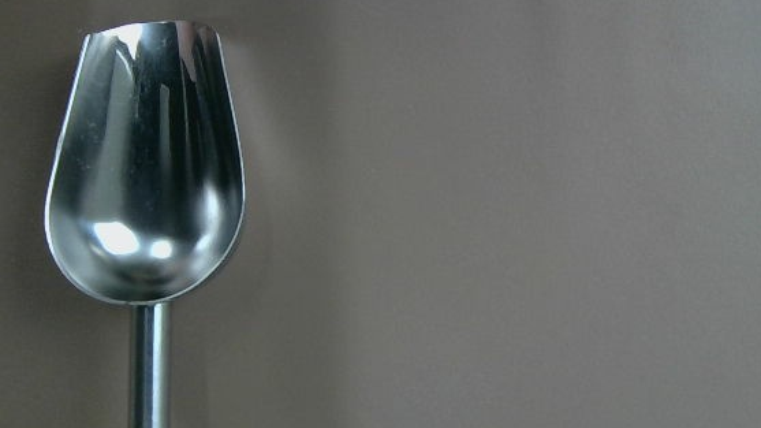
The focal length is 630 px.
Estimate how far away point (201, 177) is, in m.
0.325
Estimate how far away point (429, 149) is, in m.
0.346
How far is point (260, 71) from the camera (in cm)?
34.6
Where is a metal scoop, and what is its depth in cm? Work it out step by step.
Location: (144, 203)
Edges: (47, 235), (215, 270)
Apparent size = sqrt((215 - 47)**2 + (270 - 235)**2) = 172 px
True size ~ 8.1 cm
Depth = focal length * true size / apparent size = 630 * 8.1 / 172 = 29.7 cm
